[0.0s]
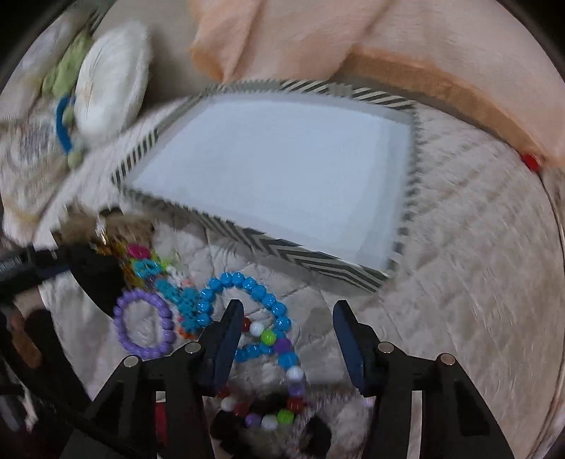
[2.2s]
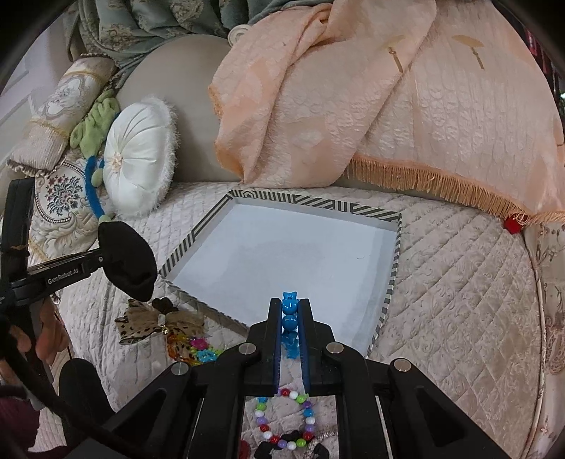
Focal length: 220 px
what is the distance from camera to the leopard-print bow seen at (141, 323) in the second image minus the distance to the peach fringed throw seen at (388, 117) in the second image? -1.6 inches
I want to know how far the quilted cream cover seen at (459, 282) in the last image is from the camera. 9.0 inches
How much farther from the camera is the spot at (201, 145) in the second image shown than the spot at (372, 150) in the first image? 13.4 inches
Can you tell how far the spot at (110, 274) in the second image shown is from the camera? 7.1 inches
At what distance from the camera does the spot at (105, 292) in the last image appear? 14.1 inches
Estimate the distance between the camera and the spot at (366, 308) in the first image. 5.2 inches
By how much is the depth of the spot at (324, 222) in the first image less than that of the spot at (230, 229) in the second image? 9.3 inches
